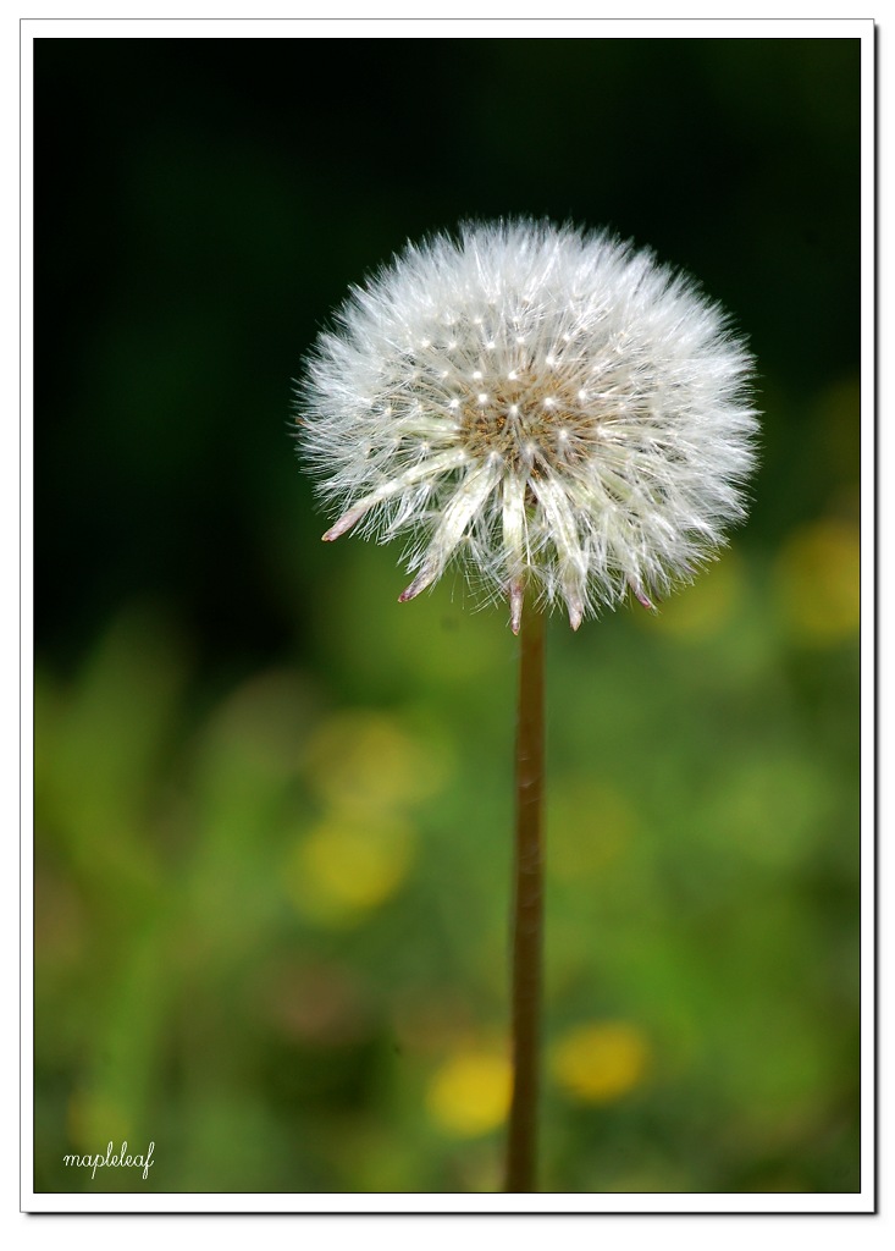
[request] Width of the white dandelion puff greater than 0.8 in?
(A) No (B) Yes
[reply] (B) Yes
[request] How long is the blurred yellow bloom at 371,764, measured along its longest visible side?
(A) 0.2 in (B) 0.4 in (C) 0.8 in (D) 0.1 in
[reply] (C) 0.8 in
[request] how wide would u say the dandelion stem at 525,909 is
[reply] 0.1 in
[request] nearer the camera? the white dandelion puff or the blurred yellow bloom at 371,764
(A) the white dandelion puff (B) the blurred yellow bloom
[reply] (A) the white dandelion puff
